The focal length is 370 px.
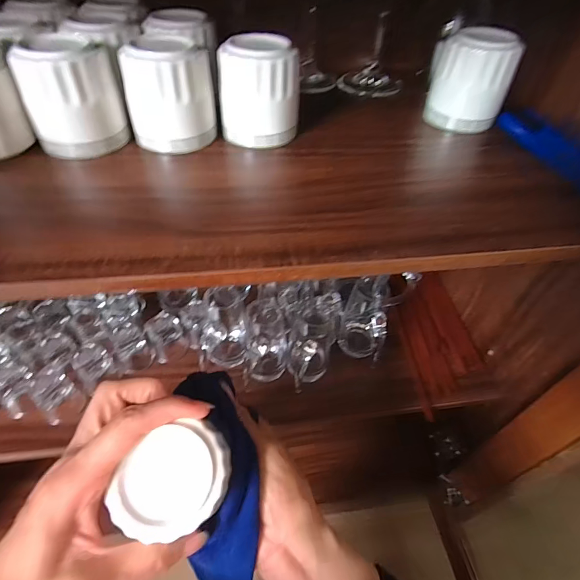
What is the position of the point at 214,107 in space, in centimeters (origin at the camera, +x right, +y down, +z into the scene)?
(-6.2, -15.0, 30.3)

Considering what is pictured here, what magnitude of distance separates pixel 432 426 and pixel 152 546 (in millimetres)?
460

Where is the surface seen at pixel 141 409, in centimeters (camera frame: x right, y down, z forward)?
(-7.6, 6.1, 18.9)

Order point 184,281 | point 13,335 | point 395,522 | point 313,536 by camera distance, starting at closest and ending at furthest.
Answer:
1. point 184,281
2. point 313,536
3. point 13,335
4. point 395,522

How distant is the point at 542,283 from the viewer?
0.346 m

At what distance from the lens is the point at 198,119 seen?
28.7 centimetres

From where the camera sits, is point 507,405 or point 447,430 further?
point 447,430

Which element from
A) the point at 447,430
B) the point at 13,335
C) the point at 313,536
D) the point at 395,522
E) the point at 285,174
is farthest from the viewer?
the point at 395,522

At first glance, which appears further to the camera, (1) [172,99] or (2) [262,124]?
(2) [262,124]

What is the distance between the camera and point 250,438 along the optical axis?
23.6cm

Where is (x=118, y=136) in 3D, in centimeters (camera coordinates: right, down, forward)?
(-13.6, -12.2, 29.2)

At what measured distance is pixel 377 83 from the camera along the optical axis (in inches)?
16.38

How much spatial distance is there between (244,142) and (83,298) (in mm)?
263

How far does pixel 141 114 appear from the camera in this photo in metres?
0.284

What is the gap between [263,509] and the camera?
22.7cm

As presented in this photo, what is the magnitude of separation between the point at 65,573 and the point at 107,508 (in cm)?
2.8

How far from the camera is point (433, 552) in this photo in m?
0.618

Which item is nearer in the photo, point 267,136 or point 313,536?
point 313,536

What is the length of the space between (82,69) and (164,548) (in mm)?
294

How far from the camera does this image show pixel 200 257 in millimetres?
214

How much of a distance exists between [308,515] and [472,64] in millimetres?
364

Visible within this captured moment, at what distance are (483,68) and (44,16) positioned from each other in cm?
37.9

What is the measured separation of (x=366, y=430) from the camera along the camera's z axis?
55.3 centimetres
